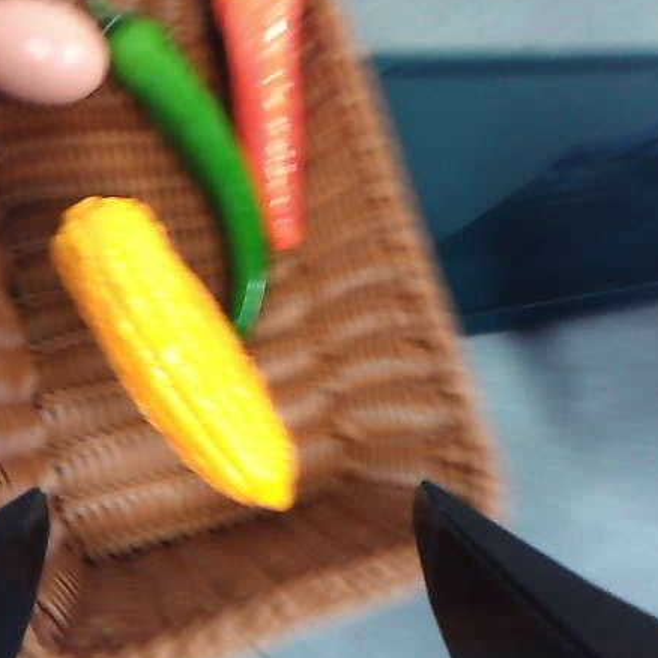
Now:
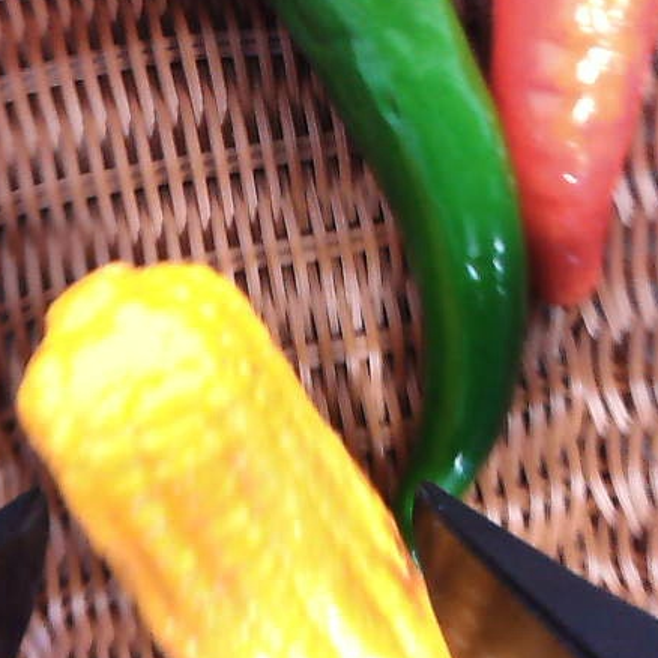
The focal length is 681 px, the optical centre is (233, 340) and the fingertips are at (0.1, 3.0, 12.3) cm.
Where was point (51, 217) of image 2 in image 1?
[41, 205]
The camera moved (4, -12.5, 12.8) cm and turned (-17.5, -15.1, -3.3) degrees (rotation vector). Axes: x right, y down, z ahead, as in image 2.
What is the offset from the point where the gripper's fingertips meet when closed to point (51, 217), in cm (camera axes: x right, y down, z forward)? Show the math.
In image 1: (41, 205)
Lens distortion: small
With the camera's turn undone = (41, 205) rotated by (17.5, 15.1, 3.3) degrees = (230, -30)
Shift in y = -30 − 217 = -247 px
Pixels from centre = -30 − 340 = -370 px
Depth = (focal length × move down − pixels from centre × move ahead) ÷ shift = (681 × (-12.5) − (-370) × 12.8) ÷ (-247) = (-8512.5 − (-4736)) ÷ (-247) = -3776.5 ÷ (-247) = 15.3 cm
Right of the camera = (x − centre x) × depth ÷ focal length = (51 − 233) × 15.3 ÷ 681 = -4.1 cm
Down from the camera = (y − centre y) × depth ÷ focal length = (217 − 340) × 15.3 ÷ 681 = -2.8 cm
From the fingertips = (right, down, depth) − fingertips = (-4.1, -2.8, 15.3) − (0.1, 3.0, 12.3) = (-4.2, -5.8, 3.0) cm
Between the fingers? no
